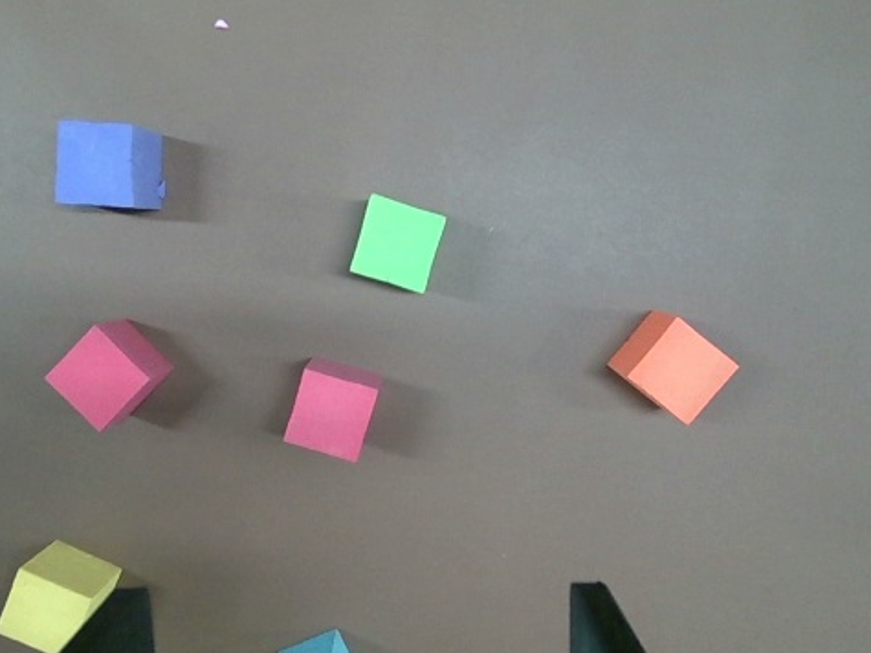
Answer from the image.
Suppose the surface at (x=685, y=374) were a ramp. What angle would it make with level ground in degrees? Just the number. 2
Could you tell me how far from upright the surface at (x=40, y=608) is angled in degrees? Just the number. 88
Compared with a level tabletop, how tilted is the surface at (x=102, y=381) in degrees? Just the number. 1
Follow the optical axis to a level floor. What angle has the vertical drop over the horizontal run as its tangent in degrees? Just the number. 84
